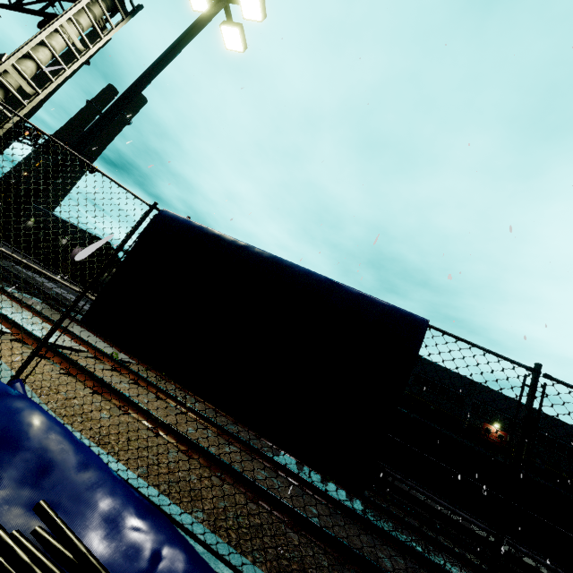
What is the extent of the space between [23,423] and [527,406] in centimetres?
481

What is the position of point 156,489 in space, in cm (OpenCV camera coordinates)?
(-157, 245, 346)

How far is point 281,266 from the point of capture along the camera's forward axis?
3691 mm

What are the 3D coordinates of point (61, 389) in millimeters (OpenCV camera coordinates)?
(-3641, 1672, 4633)

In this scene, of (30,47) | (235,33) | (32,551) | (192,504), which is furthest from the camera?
(235,33)

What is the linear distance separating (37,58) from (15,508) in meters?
9.71

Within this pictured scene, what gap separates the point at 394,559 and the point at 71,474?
5.58m

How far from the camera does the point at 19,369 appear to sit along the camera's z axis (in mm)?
3639

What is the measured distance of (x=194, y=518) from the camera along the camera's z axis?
3.29 meters

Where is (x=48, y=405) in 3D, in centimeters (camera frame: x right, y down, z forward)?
(-339, 169, 409)

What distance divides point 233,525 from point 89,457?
1954mm

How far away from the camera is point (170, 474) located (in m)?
3.85

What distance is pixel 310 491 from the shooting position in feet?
19.4

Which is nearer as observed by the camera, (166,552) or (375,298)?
(166,552)

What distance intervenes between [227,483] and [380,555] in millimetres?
3028

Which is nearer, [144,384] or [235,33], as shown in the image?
[144,384]

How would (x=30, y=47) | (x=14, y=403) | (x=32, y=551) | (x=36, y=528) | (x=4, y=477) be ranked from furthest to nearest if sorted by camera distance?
(x=30, y=47), (x=14, y=403), (x=4, y=477), (x=36, y=528), (x=32, y=551)

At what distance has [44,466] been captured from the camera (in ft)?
7.85

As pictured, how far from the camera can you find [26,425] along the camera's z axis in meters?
2.59

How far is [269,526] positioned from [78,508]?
2501 mm

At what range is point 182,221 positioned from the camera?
13.7 feet

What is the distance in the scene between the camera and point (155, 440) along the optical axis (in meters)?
4.47

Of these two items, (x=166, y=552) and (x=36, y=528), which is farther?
(x=166, y=552)
